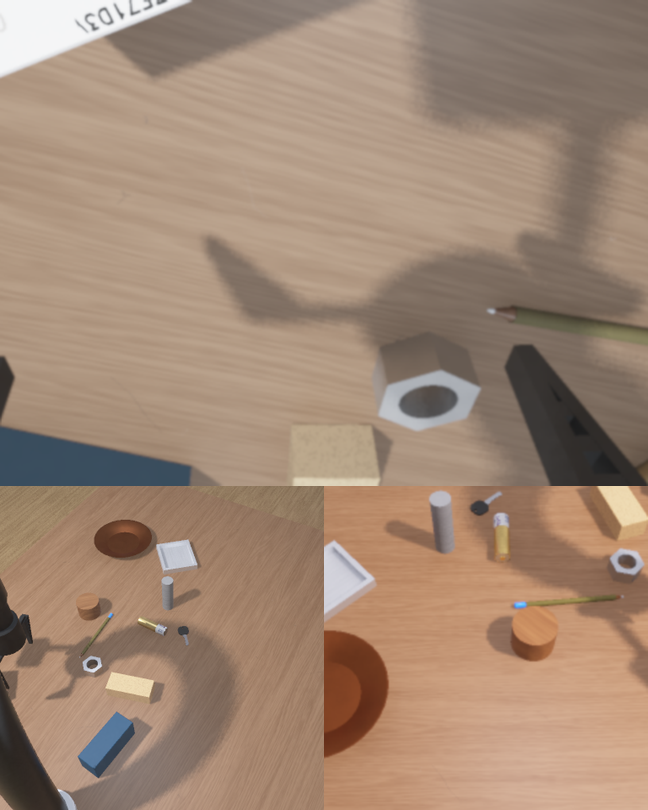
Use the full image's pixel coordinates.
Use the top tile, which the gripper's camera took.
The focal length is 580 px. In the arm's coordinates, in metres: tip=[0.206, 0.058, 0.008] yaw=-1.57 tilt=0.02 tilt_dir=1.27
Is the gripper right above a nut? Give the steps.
Nut: pixel (423, 369)
Going straight down, the gripper lands at: (258, 145)
Offset right in the picture ≈ 0.066 m
Offset up in the picture ≈ -0.095 m
Picture right, in the arm's axes = (cos(yaw), sin(yaw)) = (cos(-1.57), sin(-1.57)) = (0.001, -1.000)
Picture up, in the arm's axes = (-sin(yaw), cos(yaw)) = (1.000, 0.001)
Move = offset right * picture right + offset up * picture up = 0.066 * (0.001, -1.000) + (-0.095) * (1.000, 0.001) = (-0.095, -0.066) m
Goal = tip + move = (0.206, 0.058) + (-0.095, -0.066) = (0.111, -0.008) m
Distance to move = sqrt((-0.095)^2 + (-0.066)^2) = 0.116 m
Lined up (within 0.02 m)? 0.116 >= 0.02, so no
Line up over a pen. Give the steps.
Pen: pixel (589, 327)
Going straight down, the gripper lands at: (258, 145)
Offset right in the picture ≈ 0.133 m
Offset up in the picture ≈ -0.083 m
Picture right, in the arm's axes = (cos(yaw), sin(yaw)) = (cos(-1.57), sin(-1.57)) = (0.001, -1.000)
Picture up, in the arm's axes = (-sin(yaw), cos(yaw)) = (1.000, 0.001)
Move = offset right * picture right + offset up * picture up = 0.133 * (0.001, -1.000) + (-0.083) * (1.000, 0.001) = (-0.083, -0.133) m
Goal = tip + move = (0.206, 0.058) + (-0.083, -0.133) = (0.123, -0.075) m
Distance to move = sqrt((-0.083)^2 + (-0.133)^2) = 0.157 m
Lined up to begin with (within 0.02 m)? 0.157 >= 0.02, so no
